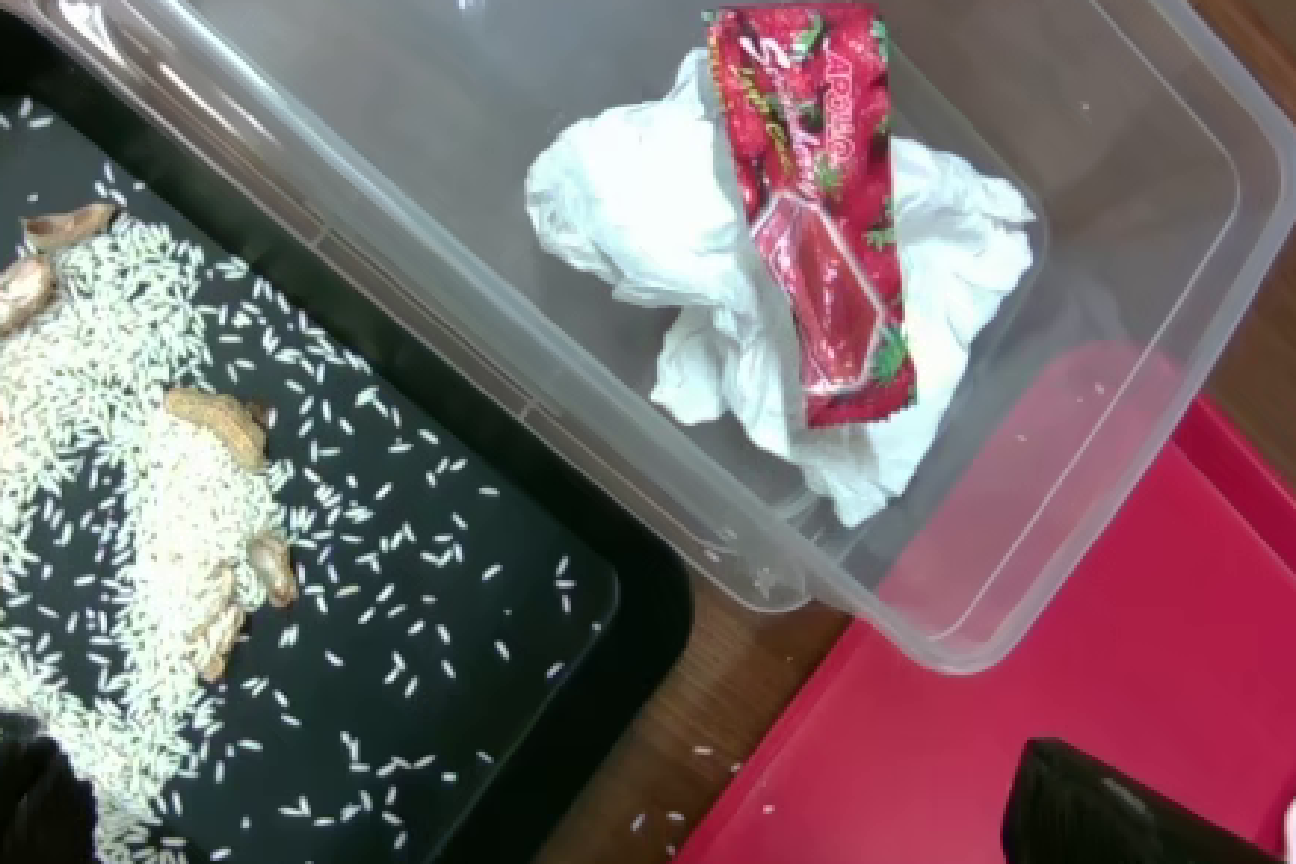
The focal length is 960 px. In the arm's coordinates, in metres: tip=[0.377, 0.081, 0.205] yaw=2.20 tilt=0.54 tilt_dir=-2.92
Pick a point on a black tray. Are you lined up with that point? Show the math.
Black tray: pixel (430, 652)
Spot straight below the gripper: (385, 578)
Error right in the picture ≈ 0.015 m
Error up in the picture ≈ -0.024 m
Picture right, in the arm's axes = (cos(yaw), sin(yaw)) = (cos(2.20), sin(2.20)) = (-0.589, 0.808)
Picture up, in the arm's axes = (-sin(yaw), cos(yaw)) = (-0.808, -0.589)
Move = error right · picture right + error up · picture up = 0.015 · (-0.589, 0.808) + (-0.024) · (-0.808, -0.589) = (0.011, 0.026) m
Goal = tip + move = (0.377, 0.081) + (0.011, 0.026) = (0.388, 0.107) m
Distance to move = √(0.011² + 0.026²) = 0.028 m
Lined up (within 0.02 m)? 0.028 ≥ 0.02, so no
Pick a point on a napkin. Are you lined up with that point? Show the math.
Napkin: pixel (696, 288)
Spot straight below the gripper: (385, 578)
Error right in the picture ≈ 0.086 m
Error up in the picture ≈ 0.089 m
Picture right, in the arm's axes = (cos(yaw), sin(yaw)) = (cos(2.20), sin(2.20)) = (-0.589, 0.808)
Picture up, in the arm's axes = (-sin(yaw), cos(yaw)) = (-0.808, -0.589)
Move = error right · picture right + error up · picture up = 0.086 · (-0.589, 0.808) + 0.089 · (-0.808, -0.589) = (-0.123, 0.017) m
Goal = tip + move = (0.377, 0.081) + (-0.123, 0.017) = (0.254, 0.098) m
Distance to move = √((-0.123)² + 0.017²) = 0.124 m
Lined up (within 0.02 m)? 0.124 ≥ 0.02, so no
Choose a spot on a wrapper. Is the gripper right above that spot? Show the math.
Wrapper: pixel (815, 167)
Spot straight below the gripper: (385, 578)
Error right in the picture ≈ 0.120 m
Error up in the picture ≈ 0.126 m
Picture right, in the arm's axes = (cos(yaw), sin(yaw)) = (cos(2.20), sin(2.20)) = (-0.589, 0.808)
Picture up, in the arm's axes = (-sin(yaw), cos(yaw)) = (-0.808, -0.589)
Move = error right · picture right + error up · picture up = 0.120 · (-0.589, 0.808) + 0.126 · (-0.808, -0.589) = (-0.172, 0.023) m
Goal = tip + move = (0.377, 0.081) + (-0.172, 0.023) = (0.205, 0.104) m
Distance to move = √((-0.172)² + 0.023²) = 0.174 m
Lined up (within 0.02 m)? 0.174 ≥ 0.02, so no
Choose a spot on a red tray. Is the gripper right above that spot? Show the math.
Red tray: pixel (1084, 714)
Spot straight below the gripper: (385, 578)
Error right in the picture ≈ 0.266 m
Error up in the picture ≈ -0.055 m
Picture right, in the arm's axes = (cos(yaw), sin(yaw)) = (cos(2.20), sin(2.20)) = (-0.589, 0.808)
Picture up, in the arm's axes = (-sin(yaw), cos(yaw)) = (-0.808, -0.589)
Move = error right · picture right + error up · picture up = 0.266 · (-0.589, 0.808) + (-0.055) · (-0.808, -0.589) = (-0.112, 0.247) m
Goal = tip + move = (0.377, 0.081) + (-0.112, 0.247) = (0.265, 0.328) m
Distance to move = √((-0.112)² + 0.247²) = 0.271 m
Lined up (within 0.02 m)? 0.271 ≥ 0.02, so no
